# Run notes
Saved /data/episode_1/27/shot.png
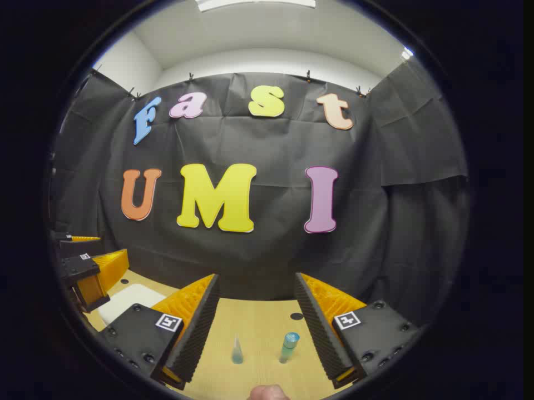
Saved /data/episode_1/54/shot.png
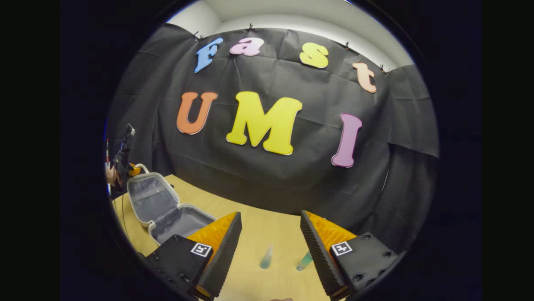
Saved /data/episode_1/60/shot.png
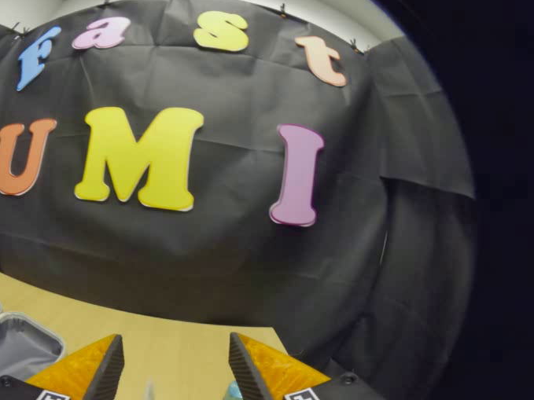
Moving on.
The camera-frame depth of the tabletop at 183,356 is 469 mm.
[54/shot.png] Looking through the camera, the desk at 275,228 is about 578 mm away.
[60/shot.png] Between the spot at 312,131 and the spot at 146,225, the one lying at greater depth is the spot at 312,131.
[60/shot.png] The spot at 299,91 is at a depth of 758 mm.
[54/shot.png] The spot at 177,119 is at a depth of 791 mm.
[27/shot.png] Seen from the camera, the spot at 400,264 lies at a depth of 700 mm.
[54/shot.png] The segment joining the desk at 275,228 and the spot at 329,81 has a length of 966 mm.
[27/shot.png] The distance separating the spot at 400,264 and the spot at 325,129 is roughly 947 mm.
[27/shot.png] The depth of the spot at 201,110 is 797 mm.
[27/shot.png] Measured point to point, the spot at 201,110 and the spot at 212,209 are 628 mm apart.
